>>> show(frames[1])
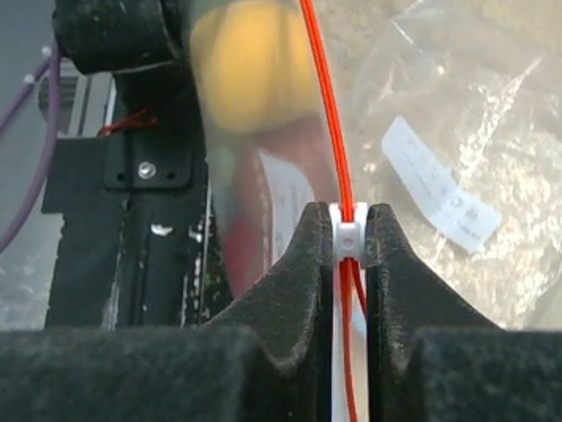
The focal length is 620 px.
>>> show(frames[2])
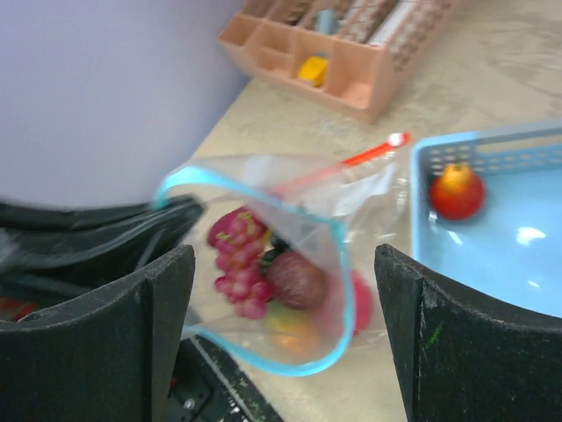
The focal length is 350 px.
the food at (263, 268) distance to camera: 35.7 cm
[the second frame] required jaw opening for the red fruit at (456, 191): 6.0 cm
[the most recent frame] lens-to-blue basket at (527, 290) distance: 35.4 cm
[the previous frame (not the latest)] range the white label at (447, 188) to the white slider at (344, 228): 37.0 cm
